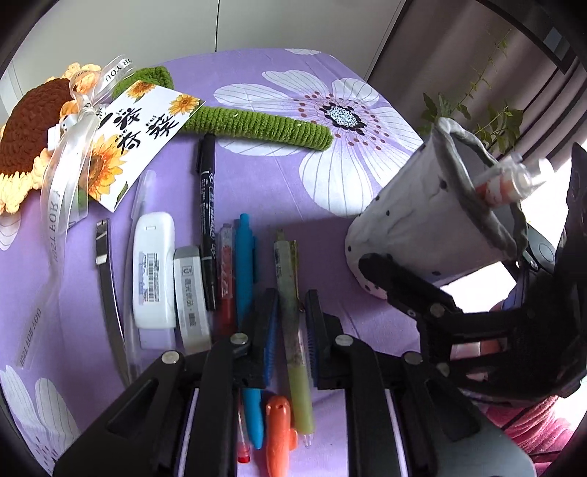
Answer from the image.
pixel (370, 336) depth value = 12.8 cm.
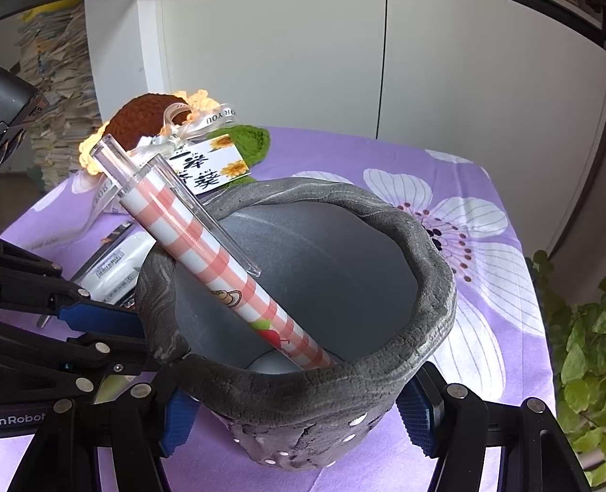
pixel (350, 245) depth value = 8.6 cm.
